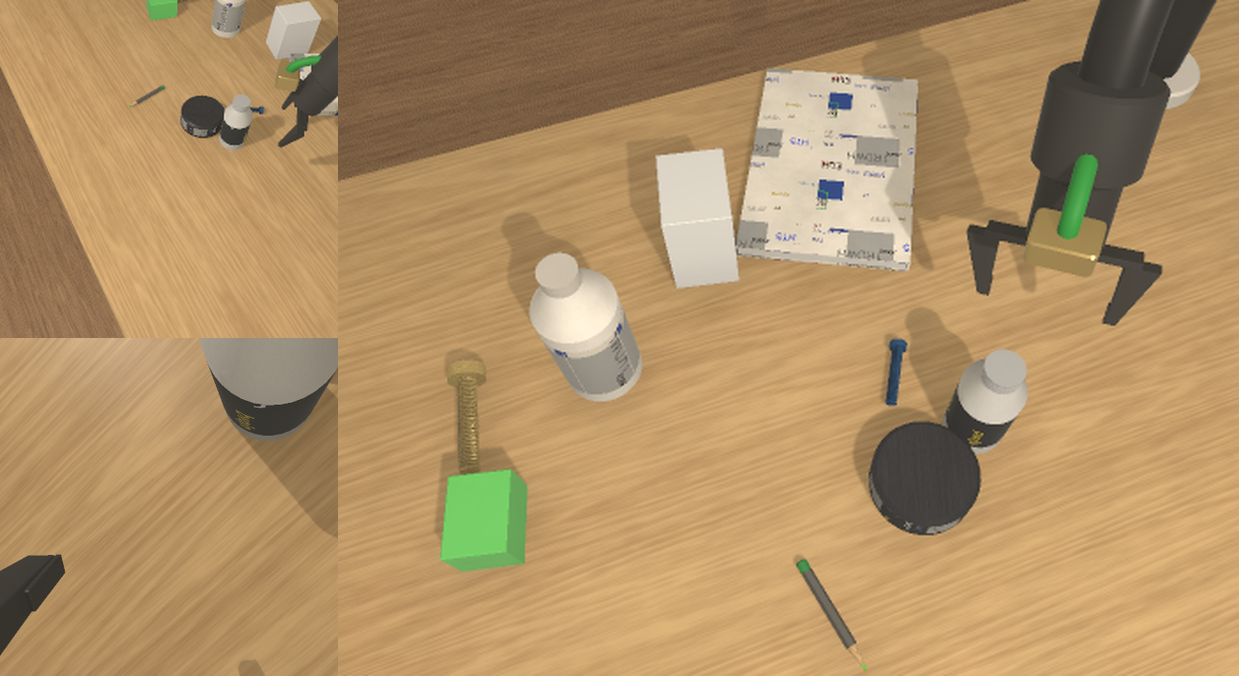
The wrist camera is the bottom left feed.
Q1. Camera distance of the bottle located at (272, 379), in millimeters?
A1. roughly 89 millimeters

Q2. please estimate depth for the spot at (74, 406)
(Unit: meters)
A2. roughly 0.200 meters

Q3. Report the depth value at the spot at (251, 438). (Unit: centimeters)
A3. roughly 16.9 centimeters

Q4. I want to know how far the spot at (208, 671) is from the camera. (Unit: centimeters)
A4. roughly 17.9 centimeters

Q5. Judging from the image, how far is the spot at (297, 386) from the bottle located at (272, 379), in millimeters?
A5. roughly 8 millimeters

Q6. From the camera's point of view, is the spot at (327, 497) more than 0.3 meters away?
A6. nope

